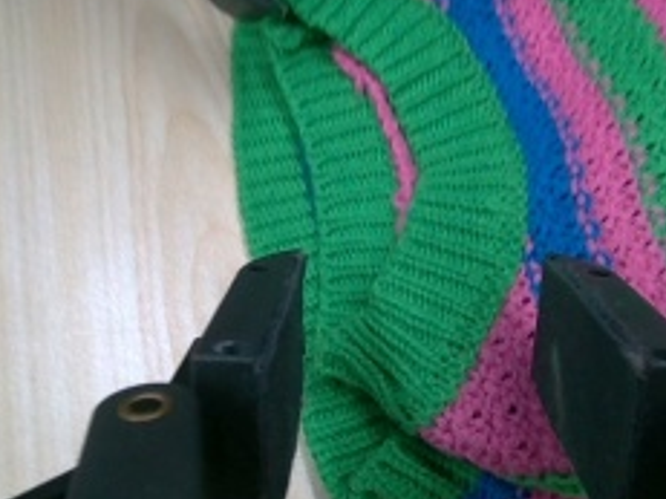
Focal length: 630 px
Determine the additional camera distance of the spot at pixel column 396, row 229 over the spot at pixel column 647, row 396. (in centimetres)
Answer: The spot at pixel column 396, row 229 is 5.5 cm farther back.
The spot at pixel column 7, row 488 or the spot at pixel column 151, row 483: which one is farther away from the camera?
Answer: The spot at pixel column 7, row 488 is further away.
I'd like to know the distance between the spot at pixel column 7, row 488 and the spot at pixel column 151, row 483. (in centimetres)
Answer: It comes to 9.2 cm.
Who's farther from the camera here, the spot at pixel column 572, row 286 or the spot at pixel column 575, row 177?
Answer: The spot at pixel column 575, row 177 sits farther back.
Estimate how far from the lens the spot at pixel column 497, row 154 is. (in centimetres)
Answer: I'd estimate 11.7 cm.
